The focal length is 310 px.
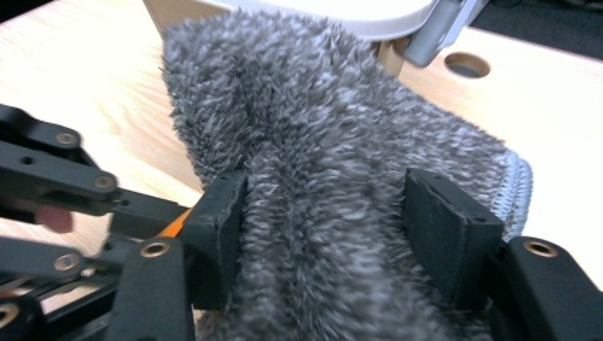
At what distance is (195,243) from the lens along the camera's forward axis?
0.232 feet

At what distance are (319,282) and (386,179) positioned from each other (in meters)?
0.043

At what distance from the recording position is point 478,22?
1.632 m

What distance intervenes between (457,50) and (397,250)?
35.7 centimetres

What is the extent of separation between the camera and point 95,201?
11.7cm

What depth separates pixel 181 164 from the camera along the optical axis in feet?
0.873

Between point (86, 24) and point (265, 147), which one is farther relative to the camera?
point (86, 24)

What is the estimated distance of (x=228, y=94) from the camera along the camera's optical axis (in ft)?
0.345

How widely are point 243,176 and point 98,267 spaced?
0.059 m

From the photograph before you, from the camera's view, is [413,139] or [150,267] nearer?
[150,267]

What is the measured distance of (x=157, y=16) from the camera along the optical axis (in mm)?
254

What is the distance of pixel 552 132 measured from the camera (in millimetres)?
285

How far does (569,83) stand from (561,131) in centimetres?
8.4

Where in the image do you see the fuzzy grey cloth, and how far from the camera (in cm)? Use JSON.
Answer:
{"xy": [334, 142], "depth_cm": 9.5}

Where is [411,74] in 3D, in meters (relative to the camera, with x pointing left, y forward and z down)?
(-0.121, 0.337, -0.105)

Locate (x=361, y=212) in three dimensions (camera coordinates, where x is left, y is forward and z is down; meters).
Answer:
(-0.017, 0.088, 0.012)

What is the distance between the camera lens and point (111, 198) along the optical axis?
0.118 metres

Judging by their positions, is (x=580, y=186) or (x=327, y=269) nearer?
(x=327, y=269)
